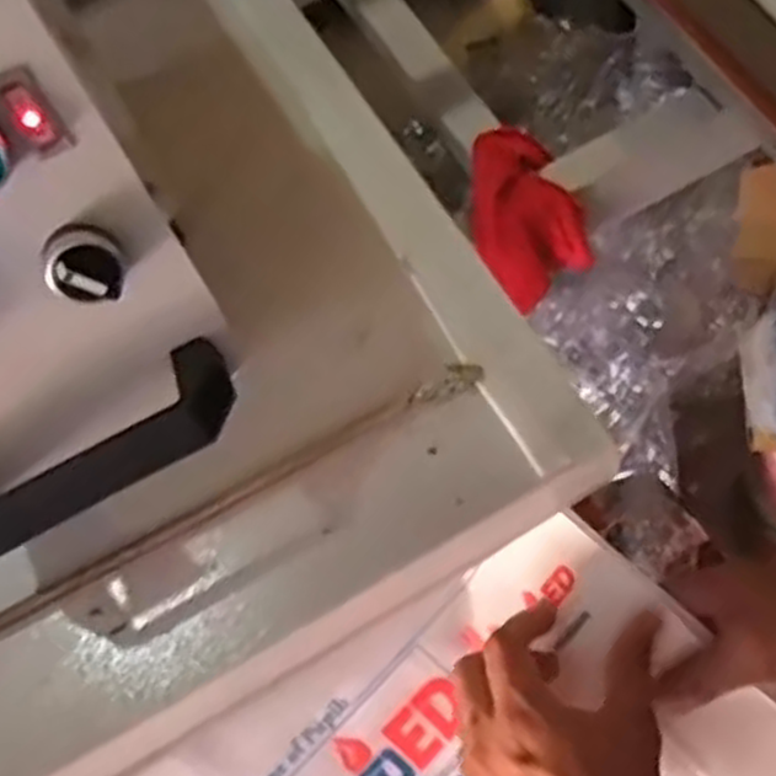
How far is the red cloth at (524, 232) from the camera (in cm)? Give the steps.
Opposite edges: (477, 135), (559, 274)
Physical size ≈ 13.6 cm
Size in the image = √((559 − 477)² + (274 − 135)²) = 161 px
Focal length ≈ 940 px
Distance = focal length × physical size / size in the image = 940 × 13.6 / 161 = 79.4 cm
